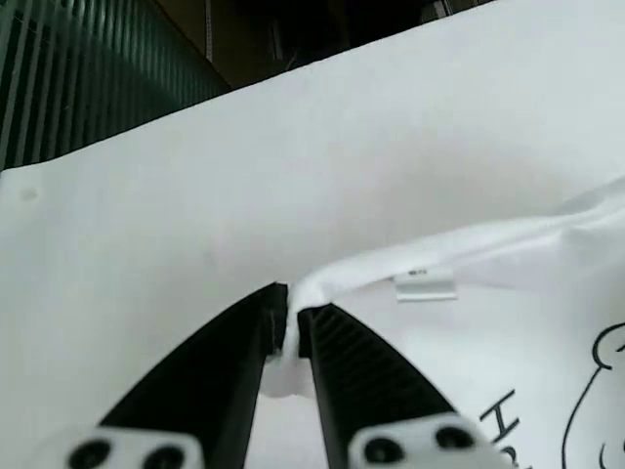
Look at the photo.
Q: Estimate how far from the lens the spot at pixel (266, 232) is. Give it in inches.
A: The depth is 14.7 inches.
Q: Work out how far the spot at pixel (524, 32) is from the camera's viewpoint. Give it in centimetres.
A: 35.3 centimetres, roughly.
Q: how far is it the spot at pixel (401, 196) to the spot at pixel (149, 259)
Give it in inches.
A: Approximately 9.2 inches.
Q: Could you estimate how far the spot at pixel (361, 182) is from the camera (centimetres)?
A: 35.7 centimetres or so.
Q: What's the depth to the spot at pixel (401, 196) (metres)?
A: I'd say 0.341 metres.
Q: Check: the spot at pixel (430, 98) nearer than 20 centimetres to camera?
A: no
